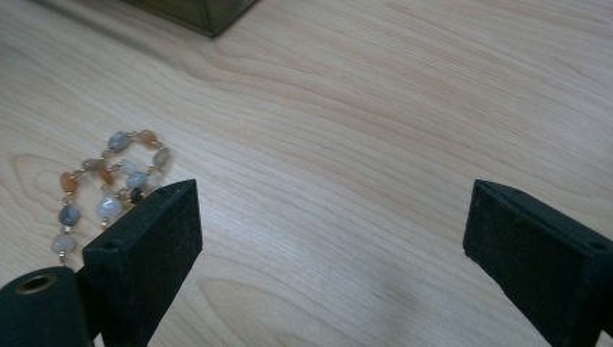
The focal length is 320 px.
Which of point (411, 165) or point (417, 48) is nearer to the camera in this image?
point (411, 165)

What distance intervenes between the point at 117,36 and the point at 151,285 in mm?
209

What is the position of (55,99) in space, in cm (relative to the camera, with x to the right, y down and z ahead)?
(-14.9, -4.4, 18.5)

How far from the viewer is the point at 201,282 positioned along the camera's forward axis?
0.13 metres

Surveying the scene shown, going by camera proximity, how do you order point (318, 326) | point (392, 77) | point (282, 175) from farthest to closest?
1. point (392, 77)
2. point (282, 175)
3. point (318, 326)

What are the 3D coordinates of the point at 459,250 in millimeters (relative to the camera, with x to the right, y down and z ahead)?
(69, 35, 141)

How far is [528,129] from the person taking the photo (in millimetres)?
175

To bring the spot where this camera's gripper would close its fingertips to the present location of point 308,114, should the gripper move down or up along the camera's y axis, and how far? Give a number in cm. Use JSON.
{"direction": "up", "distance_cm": 4.0}

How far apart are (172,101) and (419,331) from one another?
0.568 ft

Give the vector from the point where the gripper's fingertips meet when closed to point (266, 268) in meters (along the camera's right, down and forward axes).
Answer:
(-0.026, 0.035, 0.025)

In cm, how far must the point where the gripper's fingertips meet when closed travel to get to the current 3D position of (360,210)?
4.3

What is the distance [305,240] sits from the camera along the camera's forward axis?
14.3 cm

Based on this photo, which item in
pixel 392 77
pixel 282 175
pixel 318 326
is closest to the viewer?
pixel 318 326

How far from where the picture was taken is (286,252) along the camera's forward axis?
0.14m

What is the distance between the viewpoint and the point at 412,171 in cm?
16.1

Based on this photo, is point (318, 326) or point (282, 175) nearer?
point (318, 326)

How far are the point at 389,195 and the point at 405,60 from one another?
10.0 centimetres

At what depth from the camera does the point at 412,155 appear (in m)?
0.17

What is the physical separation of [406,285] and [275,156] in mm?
88

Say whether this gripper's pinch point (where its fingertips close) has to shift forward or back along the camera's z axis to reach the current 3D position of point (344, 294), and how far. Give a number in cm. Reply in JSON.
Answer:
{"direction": "forward", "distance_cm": 1.9}

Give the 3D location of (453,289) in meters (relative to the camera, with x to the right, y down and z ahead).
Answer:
(0.062, 0.049, 0.132)

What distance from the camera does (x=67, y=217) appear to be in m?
0.15

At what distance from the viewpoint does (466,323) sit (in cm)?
12.6

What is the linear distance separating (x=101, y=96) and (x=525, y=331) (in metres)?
0.24

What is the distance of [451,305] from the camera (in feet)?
0.42

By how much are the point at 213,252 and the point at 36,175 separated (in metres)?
0.10

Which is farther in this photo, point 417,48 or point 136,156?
point 417,48
